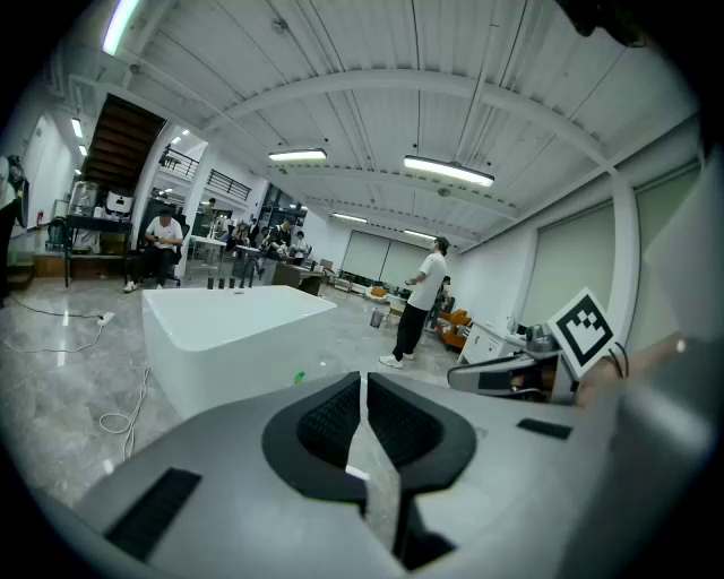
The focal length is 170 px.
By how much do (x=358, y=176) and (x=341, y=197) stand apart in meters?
1.86

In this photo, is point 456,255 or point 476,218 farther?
point 456,255

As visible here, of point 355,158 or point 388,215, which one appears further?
point 388,215

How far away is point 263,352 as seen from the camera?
85.5cm

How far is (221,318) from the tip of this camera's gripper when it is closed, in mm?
1016

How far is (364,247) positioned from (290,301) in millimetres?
4271

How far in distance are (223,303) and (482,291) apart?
452.4 centimetres

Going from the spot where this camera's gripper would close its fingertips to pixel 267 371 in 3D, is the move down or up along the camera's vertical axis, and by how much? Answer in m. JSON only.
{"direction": "down", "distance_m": 0.463}

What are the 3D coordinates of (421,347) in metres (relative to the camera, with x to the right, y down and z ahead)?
(1.100, 1.071, 2.918)

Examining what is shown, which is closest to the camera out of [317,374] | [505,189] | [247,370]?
[247,370]

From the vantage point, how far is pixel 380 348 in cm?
243.0

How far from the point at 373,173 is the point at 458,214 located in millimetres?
2192

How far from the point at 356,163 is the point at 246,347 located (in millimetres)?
3397

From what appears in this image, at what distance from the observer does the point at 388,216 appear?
15.676ft

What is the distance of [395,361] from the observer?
2007mm

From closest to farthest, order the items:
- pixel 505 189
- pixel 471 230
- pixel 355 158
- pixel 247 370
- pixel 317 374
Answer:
1. pixel 247 370
2. pixel 317 374
3. pixel 505 189
4. pixel 355 158
5. pixel 471 230

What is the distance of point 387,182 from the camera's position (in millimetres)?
2864

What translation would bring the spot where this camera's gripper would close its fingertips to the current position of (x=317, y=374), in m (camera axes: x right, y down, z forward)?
(-0.403, 0.734, 1.332)

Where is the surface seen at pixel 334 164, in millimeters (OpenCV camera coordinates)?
(-534, -2526, 3007)

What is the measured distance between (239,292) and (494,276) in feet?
14.10

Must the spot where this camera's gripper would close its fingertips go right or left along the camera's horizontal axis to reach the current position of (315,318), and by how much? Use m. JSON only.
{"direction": "left", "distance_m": 0.385}

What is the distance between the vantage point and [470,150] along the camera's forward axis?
1.65 metres

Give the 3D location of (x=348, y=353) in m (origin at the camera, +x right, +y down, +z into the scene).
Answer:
(-0.144, 0.797, 2.027)

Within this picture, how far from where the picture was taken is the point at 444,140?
1.67 m

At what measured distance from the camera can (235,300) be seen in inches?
42.34

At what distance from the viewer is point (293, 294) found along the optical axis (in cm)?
173.6

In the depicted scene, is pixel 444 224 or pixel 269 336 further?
pixel 444 224
